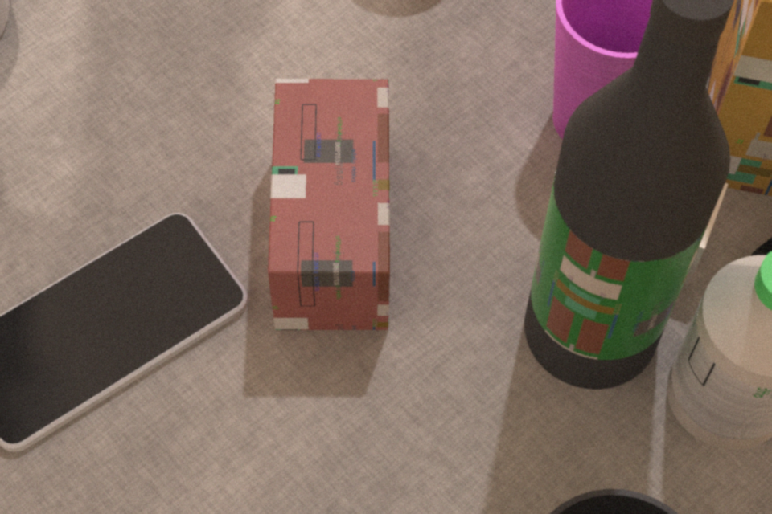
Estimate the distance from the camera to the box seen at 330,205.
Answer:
30.6 in
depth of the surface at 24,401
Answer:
31.0 in
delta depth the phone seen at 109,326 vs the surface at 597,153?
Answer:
6.9 in
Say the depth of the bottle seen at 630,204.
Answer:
25.0 in
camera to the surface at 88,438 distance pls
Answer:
31.0 in
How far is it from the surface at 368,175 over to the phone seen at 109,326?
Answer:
6.6 in
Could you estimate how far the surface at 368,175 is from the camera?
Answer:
30.9 in
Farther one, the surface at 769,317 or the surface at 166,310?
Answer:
the surface at 166,310
